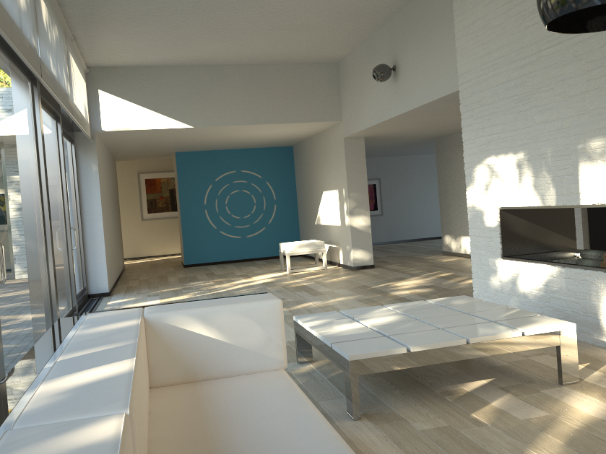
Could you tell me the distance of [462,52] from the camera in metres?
5.30

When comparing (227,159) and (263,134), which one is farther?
(227,159)

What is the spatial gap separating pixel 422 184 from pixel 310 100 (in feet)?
19.5

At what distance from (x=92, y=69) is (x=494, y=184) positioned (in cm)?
584

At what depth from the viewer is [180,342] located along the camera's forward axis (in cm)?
246

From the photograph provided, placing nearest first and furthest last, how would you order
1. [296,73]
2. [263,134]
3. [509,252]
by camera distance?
[509,252]
[296,73]
[263,134]

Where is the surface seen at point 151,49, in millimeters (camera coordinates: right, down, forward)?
(-1847, -2166, 7843)

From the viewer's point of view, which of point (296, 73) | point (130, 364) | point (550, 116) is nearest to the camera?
point (130, 364)

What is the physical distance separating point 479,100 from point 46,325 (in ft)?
12.1

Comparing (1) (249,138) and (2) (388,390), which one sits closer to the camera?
(2) (388,390)

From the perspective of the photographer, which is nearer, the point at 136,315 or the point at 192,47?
the point at 136,315

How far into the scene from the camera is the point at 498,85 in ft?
15.8

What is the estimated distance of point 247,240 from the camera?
12.5 m

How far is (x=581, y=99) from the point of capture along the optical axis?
3.89 meters

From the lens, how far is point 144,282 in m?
10.1

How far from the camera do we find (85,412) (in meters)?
1.25

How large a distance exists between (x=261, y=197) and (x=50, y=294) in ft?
26.0

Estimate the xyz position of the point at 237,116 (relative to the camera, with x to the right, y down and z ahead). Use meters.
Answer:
(-0.92, -1.55, 8.99)

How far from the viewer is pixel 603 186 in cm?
377

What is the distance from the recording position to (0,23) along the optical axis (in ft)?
11.5

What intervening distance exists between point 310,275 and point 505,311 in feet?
18.4

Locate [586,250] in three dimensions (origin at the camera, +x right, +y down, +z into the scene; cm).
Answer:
(197, 17, 439)

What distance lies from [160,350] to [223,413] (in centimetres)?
49
